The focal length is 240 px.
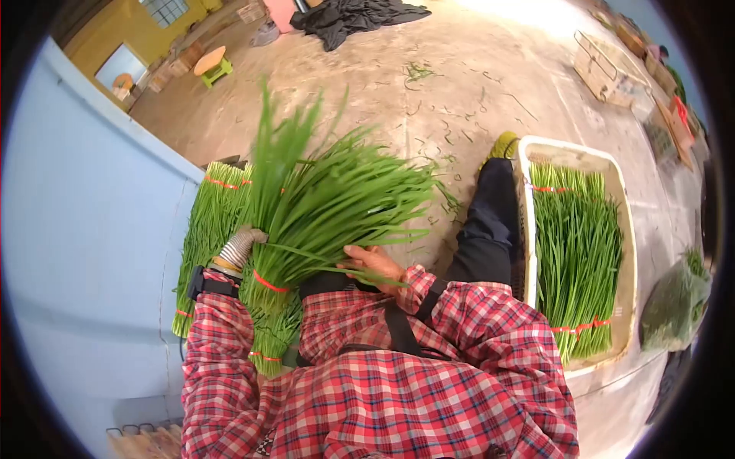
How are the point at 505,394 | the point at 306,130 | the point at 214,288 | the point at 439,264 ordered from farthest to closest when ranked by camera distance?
the point at 439,264
the point at 306,130
the point at 214,288
the point at 505,394

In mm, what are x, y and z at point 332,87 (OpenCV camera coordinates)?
(-182, -792, 1282)

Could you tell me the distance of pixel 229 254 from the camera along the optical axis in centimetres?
36.9

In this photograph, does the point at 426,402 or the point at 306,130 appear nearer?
the point at 426,402

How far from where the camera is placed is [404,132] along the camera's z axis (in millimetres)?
1043

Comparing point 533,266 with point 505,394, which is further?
point 533,266

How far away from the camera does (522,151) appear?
0.521m

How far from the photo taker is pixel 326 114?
1.206m

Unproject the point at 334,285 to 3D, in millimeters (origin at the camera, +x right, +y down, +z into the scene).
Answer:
(-53, 139, 454)

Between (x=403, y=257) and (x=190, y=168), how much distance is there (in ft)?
3.393

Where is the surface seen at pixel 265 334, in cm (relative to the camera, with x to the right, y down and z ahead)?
(-37.9, 46.8, 78.6)

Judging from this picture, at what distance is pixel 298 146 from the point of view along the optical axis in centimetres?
42.0

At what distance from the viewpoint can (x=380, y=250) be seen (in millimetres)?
413

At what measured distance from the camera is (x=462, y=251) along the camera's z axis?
21.26 inches

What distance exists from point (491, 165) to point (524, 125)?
0.521 metres

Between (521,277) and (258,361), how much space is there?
3.162 ft

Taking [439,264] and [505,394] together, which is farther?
[439,264]

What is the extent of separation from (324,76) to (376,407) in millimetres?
1620

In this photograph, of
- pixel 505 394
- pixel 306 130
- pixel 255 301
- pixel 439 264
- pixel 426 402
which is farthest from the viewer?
pixel 439 264

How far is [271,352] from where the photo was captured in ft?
2.529

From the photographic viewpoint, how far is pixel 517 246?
21.24 inches

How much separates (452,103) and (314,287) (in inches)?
42.83

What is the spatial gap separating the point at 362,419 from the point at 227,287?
30.6cm
